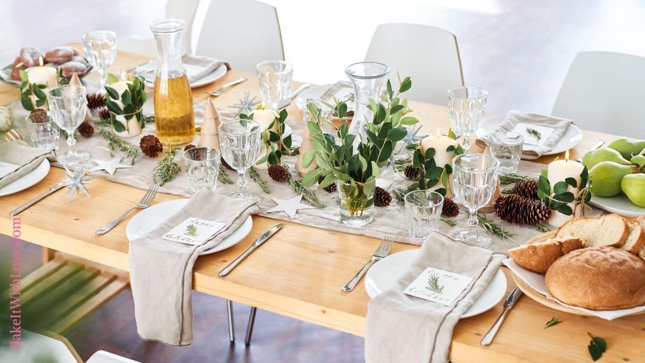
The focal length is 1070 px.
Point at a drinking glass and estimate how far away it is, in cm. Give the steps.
Location: (474, 190)
Endpoints: (474, 154), (474, 244)
Size in pixels = 244 − 154 = 90 px
Actual size ≈ 16.1 cm
Depth = focal length × actual size / size in pixels = 1070 × 16.1 / 90 = 191.4 cm
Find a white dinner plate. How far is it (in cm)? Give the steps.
Location: (403, 262)
Endpoints: (368, 269), (503, 296)
Size in pixels = √((503 − 368)² + (296 − 269)²) = 138 px
Actual size ≈ 23.2 cm
Depth = focal length × actual size / size in pixels = 1070 × 23.2 / 138 = 179.9 cm
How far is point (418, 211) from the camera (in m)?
1.949
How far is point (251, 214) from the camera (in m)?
2.056
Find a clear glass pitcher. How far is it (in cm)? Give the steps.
Location: (171, 86)
Endpoints: (166, 19), (177, 144)
Size in pixels = √((177 − 166)² + (144 − 19)²) = 125 px
Actual size ≈ 27.7 cm
Depth = focal length × actual size / size in pixels = 1070 × 27.7 / 125 = 237.1 cm
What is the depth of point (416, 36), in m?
3.029
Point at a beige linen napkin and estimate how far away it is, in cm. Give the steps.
Location: (175, 267)
Endpoints: (141, 336), (215, 193)
Size in pixels = √((215 − 141)² + (336 − 193)²) = 161 px
Actual size ≈ 28.3 cm
Depth = focal length × actual size / size in pixels = 1070 × 28.3 / 161 = 188.1 cm
